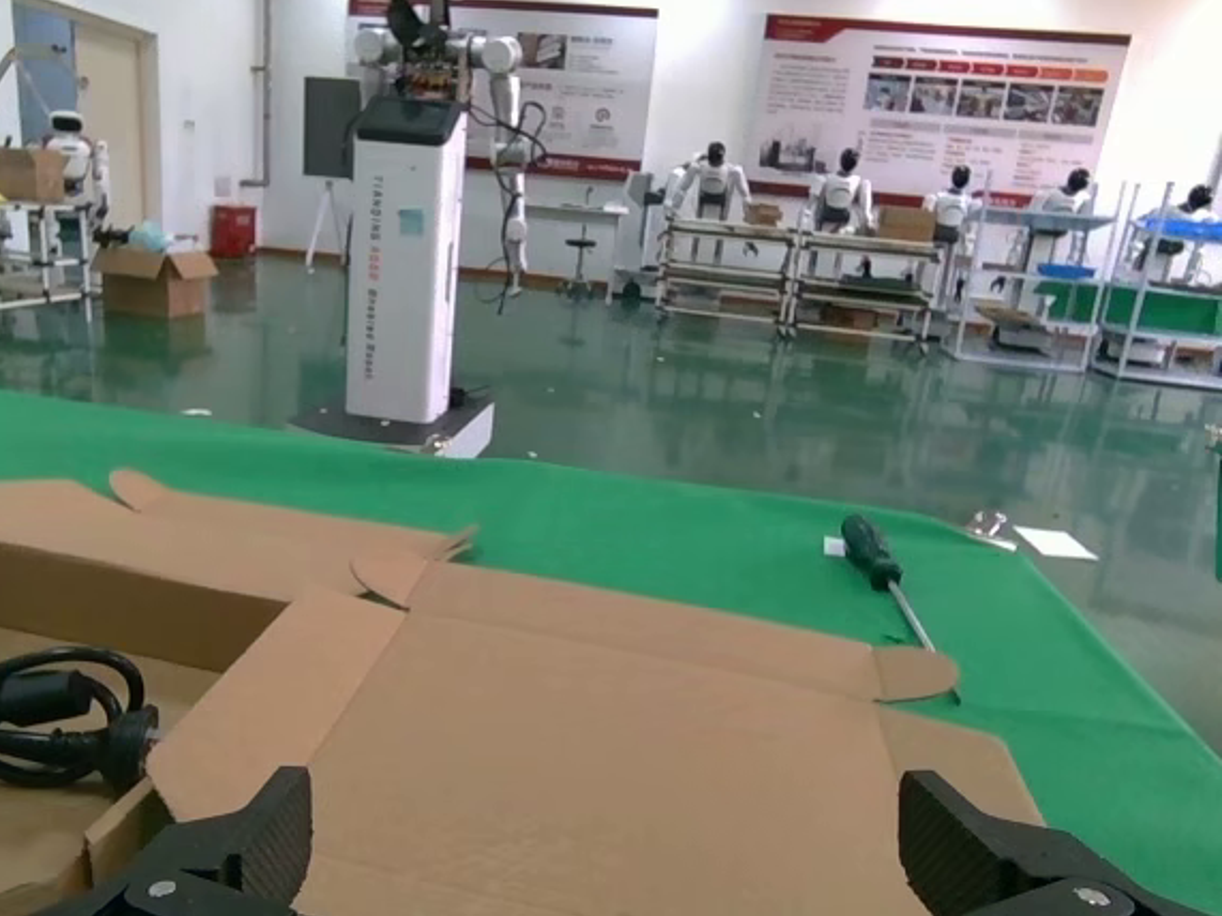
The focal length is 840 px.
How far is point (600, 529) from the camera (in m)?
0.71
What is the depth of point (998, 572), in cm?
68.2
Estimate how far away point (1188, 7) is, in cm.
553.2
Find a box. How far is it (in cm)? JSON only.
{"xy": [155, 285], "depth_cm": 508.3}
